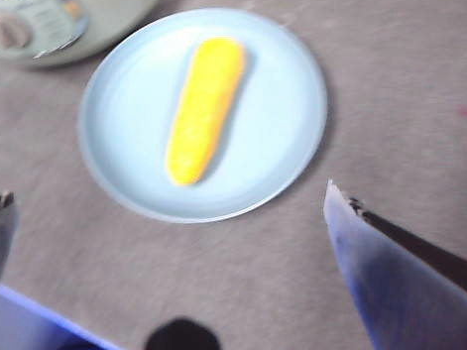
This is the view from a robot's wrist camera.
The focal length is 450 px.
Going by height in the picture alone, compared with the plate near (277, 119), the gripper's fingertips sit lower.
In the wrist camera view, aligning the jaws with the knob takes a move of 14 cm left and 1 cm up.
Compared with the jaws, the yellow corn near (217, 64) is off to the right.
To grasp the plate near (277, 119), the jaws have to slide right.
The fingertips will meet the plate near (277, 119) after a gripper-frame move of 8 cm right, 6 cm down and 22 cm forward.
